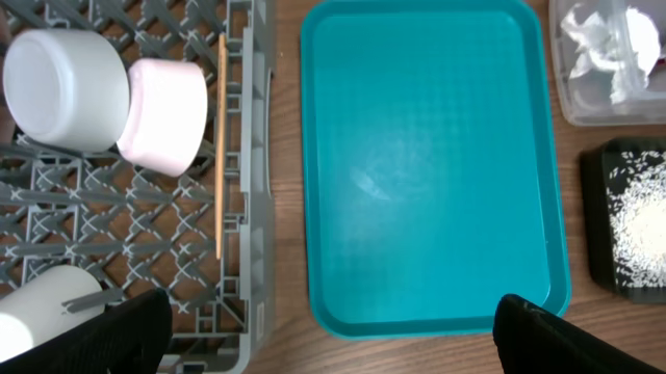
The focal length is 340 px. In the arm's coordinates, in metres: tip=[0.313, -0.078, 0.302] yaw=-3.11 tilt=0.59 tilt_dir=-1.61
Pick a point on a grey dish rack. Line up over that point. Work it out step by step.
Grey dish rack: pixel (66, 175)
Spot straight below the gripper: (321, 250)
Gap right in the picture ≈ -0.297 m
Gap up in the picture ≈ 0.084 m
Picture right, in the arm's axes = (cos(yaw), sin(yaw)) = (cos(-3.11), sin(-3.11)) = (-1.000, -0.032)
Picture up, in the arm's axes = (-sin(yaw), cos(yaw)) = (0.032, -1.000)
Move = gap right × picture right + gap up × picture up = -0.297 × (-1.000, -0.032) + 0.084 × (0.032, -1.000) = (0.300, -0.074) m
Goal = tip + move = (0.313, -0.078) + (0.300, -0.074) = (0.613, -0.152) m
Length of the move = √(0.300² + (-0.074)²) = 0.309 m
Lined up to begin with (within 0.02 m)? 0.309 ≥ 0.02, so no
